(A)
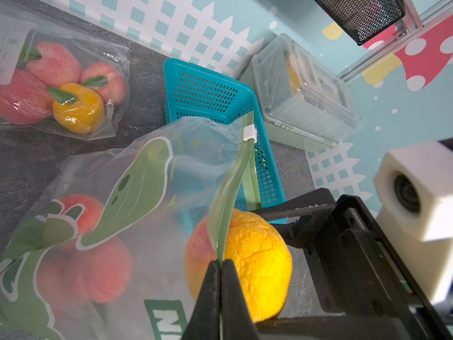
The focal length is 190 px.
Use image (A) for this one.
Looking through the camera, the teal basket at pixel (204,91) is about 470 mm away.
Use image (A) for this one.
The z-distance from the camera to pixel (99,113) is 307 mm.
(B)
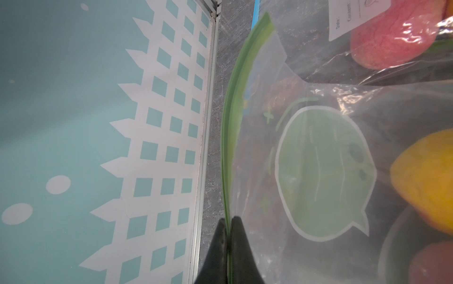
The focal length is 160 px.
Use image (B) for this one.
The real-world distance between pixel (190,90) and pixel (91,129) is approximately 211 mm.
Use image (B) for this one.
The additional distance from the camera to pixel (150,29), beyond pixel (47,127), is 119 mm.
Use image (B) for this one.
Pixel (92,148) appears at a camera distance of 221 mm.
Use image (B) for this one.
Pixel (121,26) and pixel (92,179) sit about 232 mm from each other.
